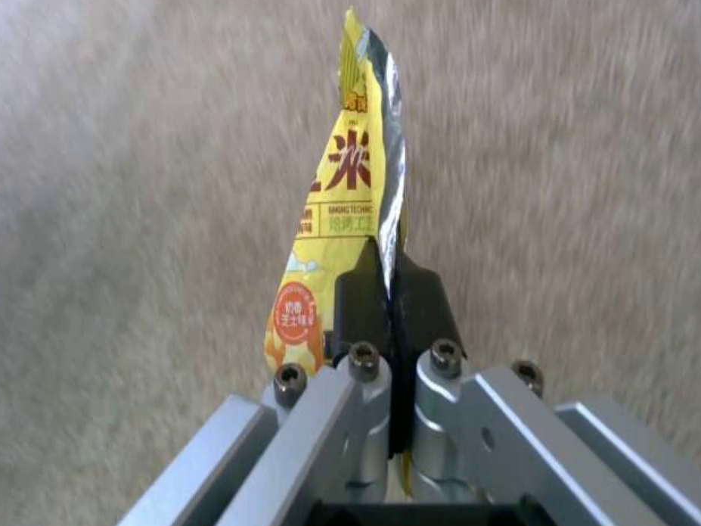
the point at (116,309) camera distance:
8.9 in
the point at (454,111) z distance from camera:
7.4 in
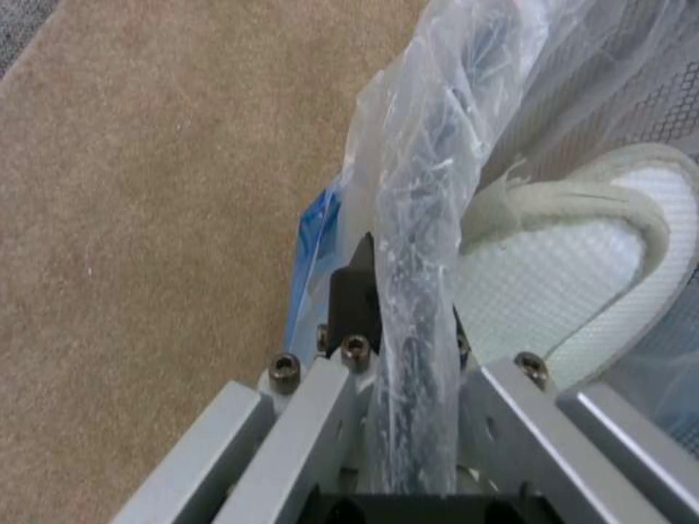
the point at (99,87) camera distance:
15.1 in
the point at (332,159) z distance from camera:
17.9 in
